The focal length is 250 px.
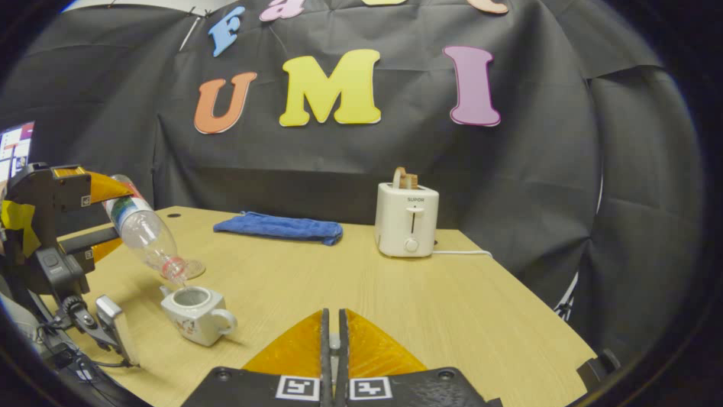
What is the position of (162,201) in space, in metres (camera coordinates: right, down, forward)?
(-0.957, -0.010, 0.889)

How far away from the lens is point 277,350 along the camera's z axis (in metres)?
0.087

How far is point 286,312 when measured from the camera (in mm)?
284

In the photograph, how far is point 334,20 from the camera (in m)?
0.674

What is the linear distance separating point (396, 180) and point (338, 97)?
37.5 centimetres

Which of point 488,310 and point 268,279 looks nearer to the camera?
point 488,310

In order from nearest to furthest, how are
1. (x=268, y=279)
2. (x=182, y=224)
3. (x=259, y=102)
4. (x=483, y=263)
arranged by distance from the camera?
(x=268, y=279), (x=483, y=263), (x=182, y=224), (x=259, y=102)

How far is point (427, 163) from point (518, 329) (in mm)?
544

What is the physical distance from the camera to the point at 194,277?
13.02 inches

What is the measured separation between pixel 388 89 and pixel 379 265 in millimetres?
564

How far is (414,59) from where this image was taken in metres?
0.622

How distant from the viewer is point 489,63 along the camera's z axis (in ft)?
1.743

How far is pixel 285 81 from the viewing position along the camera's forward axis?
2.454 feet

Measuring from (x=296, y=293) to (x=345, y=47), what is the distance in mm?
840

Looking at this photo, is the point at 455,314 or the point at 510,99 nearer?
the point at 455,314

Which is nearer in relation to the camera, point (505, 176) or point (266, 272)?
point (266, 272)

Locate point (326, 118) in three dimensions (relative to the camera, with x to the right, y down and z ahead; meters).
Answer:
(-0.108, -0.310, 0.735)

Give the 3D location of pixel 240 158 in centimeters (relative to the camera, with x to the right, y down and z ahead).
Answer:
(-43.8, -18.9, 80.0)

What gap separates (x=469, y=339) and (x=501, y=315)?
0.081m

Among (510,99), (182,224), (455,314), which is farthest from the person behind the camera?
(182,224)

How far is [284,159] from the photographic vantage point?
2.534ft

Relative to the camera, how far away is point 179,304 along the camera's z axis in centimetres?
18.2

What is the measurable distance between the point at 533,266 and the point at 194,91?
5.158 ft
